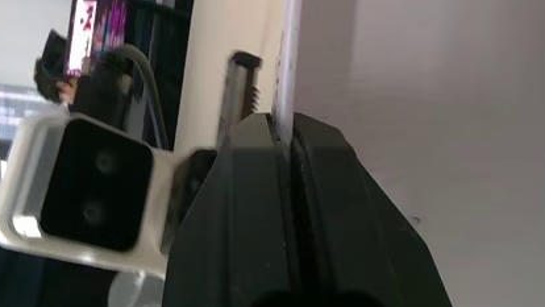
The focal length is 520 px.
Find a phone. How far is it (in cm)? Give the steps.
Position in the image: (84, 195)
Edge pixels: (5, 175), (167, 205)
Apparent span = √((167 - 5)² + (205 - 175)²) = 165 px
Physical span ≈ 5.8 cm
Depth = focal length × physical span / apparent span = 520 × 5.8 / 165 = 18.3 cm
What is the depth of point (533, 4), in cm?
11.4
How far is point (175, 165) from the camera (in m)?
0.201
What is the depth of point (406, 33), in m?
0.110
